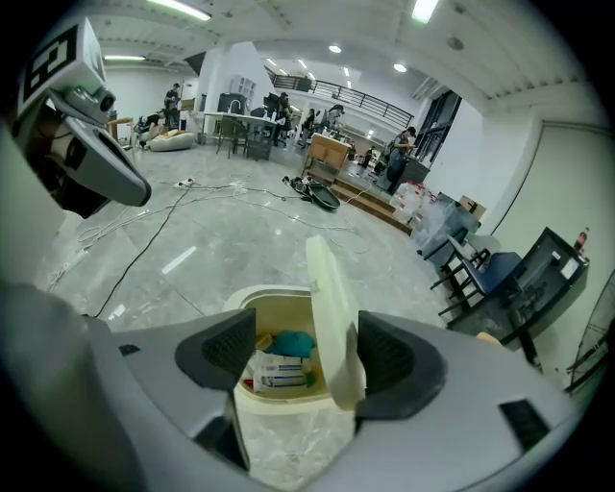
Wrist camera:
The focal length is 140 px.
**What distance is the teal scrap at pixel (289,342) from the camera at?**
425mm.

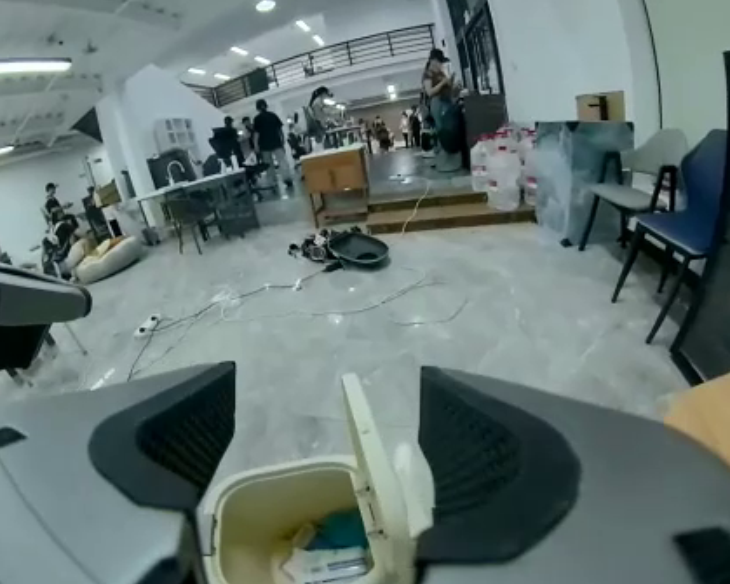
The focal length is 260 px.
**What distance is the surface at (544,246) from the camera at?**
1658mm.

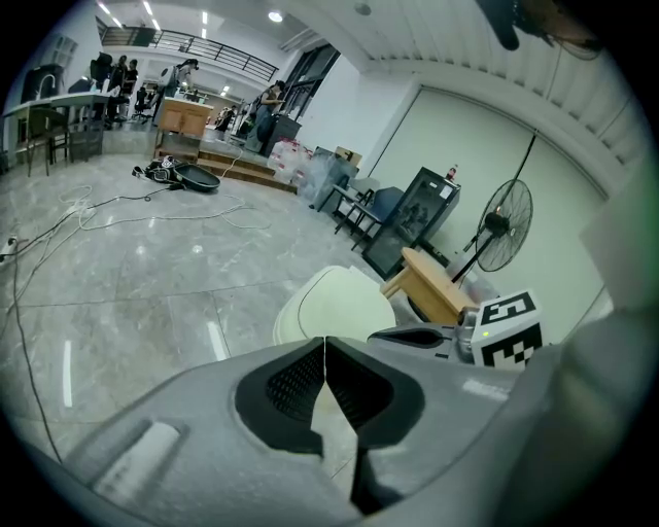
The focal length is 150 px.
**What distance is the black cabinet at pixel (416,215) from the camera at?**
1212mm.

